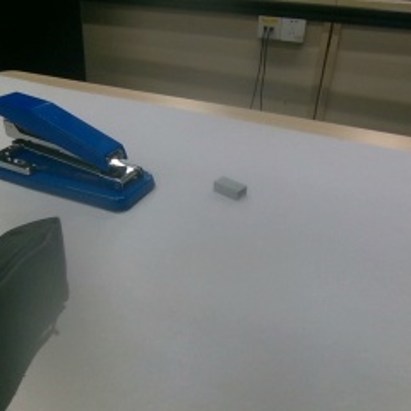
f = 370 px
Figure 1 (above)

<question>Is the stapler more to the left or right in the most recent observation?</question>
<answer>left</answer>
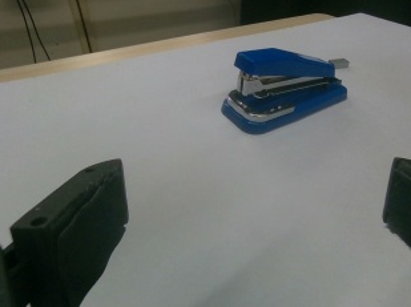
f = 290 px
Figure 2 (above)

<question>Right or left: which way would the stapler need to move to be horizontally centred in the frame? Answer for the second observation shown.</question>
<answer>left</answer>
